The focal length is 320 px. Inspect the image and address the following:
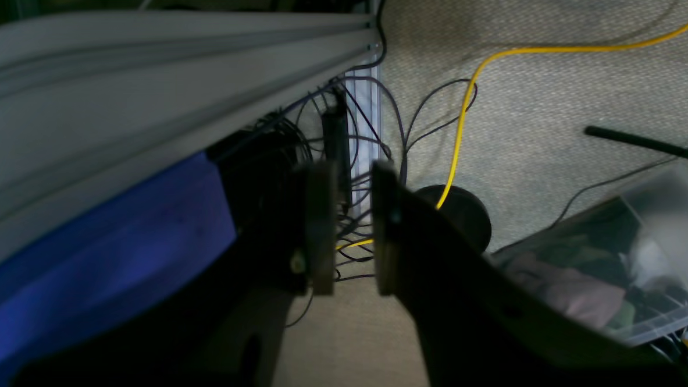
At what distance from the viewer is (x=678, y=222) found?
1.615ft

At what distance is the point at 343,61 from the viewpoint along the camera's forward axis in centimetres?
38.9

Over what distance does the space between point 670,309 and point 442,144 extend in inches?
17.43

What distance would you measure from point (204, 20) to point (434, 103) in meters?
0.516

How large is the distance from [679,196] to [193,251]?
735 mm

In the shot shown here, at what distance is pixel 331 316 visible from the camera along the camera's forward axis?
1.033 meters

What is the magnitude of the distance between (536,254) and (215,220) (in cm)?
68.9

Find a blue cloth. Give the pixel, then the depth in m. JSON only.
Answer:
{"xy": [95, 263], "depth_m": 0.109}

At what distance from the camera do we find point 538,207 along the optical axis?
0.662m

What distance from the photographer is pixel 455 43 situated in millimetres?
561

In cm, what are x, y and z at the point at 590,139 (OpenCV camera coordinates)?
(45.1, -9.9, 57.1)

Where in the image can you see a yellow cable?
(460, 124)

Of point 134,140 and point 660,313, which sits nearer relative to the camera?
point 134,140

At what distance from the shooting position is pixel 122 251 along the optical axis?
0.386 ft

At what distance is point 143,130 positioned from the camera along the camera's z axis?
0.455 ft

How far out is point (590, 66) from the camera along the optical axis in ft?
1.706

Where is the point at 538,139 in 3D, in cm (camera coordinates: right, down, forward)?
(37.1, -10.3, 59.8)

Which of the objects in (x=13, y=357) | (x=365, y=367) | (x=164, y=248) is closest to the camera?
(x=13, y=357)

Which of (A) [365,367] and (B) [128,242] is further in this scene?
(A) [365,367]
